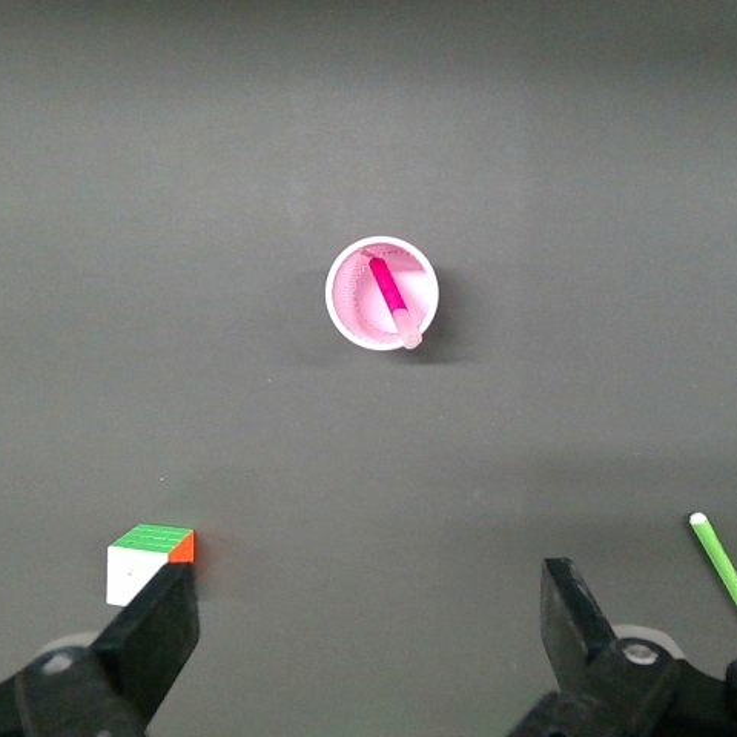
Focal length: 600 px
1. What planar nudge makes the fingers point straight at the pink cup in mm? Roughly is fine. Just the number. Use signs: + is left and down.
+40, -97
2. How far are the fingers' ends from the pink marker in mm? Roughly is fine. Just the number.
331
